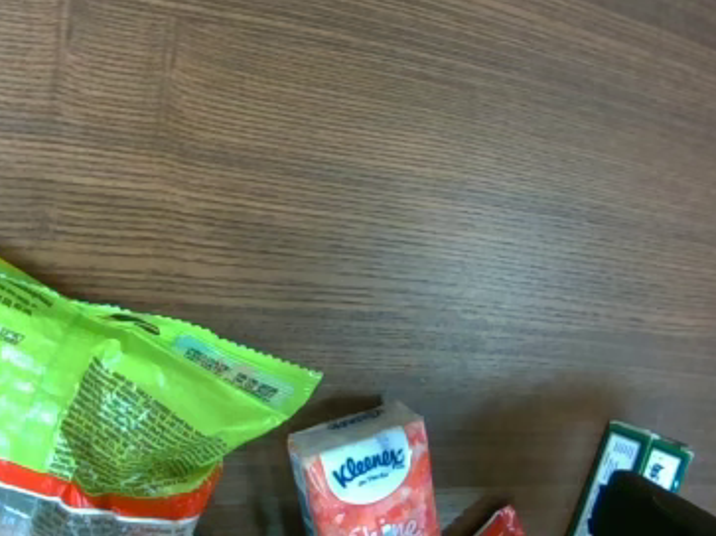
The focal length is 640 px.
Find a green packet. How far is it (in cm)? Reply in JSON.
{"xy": [83, 401], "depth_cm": 18.7}
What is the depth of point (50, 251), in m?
0.221
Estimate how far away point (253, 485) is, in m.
0.260
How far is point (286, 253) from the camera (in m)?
0.254
